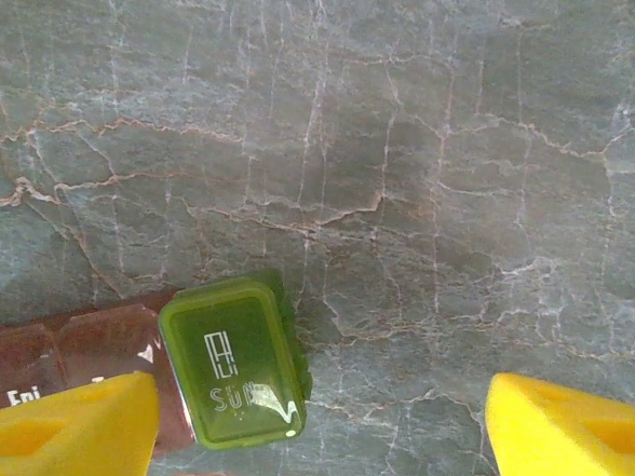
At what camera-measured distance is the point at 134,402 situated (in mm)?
83

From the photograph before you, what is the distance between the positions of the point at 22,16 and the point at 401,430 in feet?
0.529

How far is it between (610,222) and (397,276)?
2.26 inches

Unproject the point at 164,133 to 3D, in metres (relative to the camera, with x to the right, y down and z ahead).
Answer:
(-0.043, -0.030, 0.119)

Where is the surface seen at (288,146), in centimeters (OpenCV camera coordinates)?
(-0.8, -2.5, 11.5)

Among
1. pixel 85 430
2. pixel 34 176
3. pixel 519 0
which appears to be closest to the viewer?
pixel 85 430

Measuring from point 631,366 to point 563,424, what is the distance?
0.221 ft

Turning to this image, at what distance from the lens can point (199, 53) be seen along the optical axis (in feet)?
0.374

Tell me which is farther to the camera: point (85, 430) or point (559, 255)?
point (559, 255)

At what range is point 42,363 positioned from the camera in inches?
4.28

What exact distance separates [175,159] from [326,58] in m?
0.050

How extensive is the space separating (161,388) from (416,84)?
0.101m

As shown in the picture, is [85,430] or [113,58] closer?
[85,430]

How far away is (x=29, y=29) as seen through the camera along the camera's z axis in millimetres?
118

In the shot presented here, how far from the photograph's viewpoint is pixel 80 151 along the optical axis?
4.81 inches

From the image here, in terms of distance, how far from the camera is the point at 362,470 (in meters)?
0.130

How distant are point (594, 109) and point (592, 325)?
5.8 cm

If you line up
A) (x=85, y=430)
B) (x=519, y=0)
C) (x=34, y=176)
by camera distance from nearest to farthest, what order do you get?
(x=85, y=430), (x=519, y=0), (x=34, y=176)

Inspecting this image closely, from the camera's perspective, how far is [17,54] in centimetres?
11.9

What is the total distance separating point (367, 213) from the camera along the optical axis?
0.116 metres

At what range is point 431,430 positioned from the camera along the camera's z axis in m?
0.125

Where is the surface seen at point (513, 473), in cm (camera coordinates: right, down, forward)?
(3.9, 4.6, 8.2)

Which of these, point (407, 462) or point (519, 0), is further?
point (407, 462)
